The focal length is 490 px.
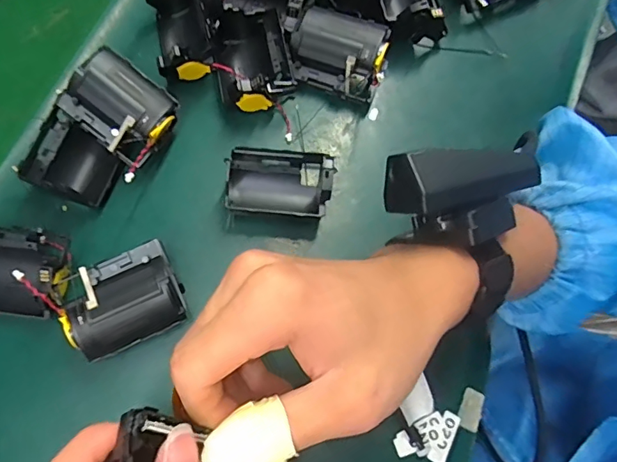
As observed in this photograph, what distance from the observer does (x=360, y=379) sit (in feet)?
0.620

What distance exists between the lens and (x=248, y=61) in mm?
363

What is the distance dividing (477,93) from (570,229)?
0.156 m

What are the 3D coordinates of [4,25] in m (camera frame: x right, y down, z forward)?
(-0.257, -0.174, 0.376)

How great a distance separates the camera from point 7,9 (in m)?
0.381

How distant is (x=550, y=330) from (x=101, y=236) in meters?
0.287

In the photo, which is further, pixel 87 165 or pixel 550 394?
pixel 550 394

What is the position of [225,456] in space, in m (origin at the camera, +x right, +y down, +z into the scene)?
(-0.032, 0.085, 0.186)

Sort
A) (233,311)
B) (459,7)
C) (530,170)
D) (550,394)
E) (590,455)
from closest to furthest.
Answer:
1. (233,311)
2. (530,170)
3. (590,455)
4. (459,7)
5. (550,394)

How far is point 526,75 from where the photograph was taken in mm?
388

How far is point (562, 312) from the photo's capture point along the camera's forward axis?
291 millimetres

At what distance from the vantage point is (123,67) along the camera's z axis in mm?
307

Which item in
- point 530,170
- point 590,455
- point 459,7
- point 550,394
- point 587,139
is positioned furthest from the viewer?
point 550,394

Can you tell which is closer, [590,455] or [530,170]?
[530,170]

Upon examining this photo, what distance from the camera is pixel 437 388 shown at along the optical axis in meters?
0.317

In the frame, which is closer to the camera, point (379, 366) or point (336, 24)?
point (379, 366)

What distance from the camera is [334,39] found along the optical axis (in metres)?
0.341

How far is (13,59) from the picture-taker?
14.39 inches

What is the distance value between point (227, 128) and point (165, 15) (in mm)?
112

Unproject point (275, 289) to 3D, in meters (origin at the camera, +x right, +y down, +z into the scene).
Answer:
(-0.013, 0.021, 0.177)

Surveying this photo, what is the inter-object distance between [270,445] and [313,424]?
18 mm

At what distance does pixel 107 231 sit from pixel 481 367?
0.864ft

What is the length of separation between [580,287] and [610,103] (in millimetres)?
629
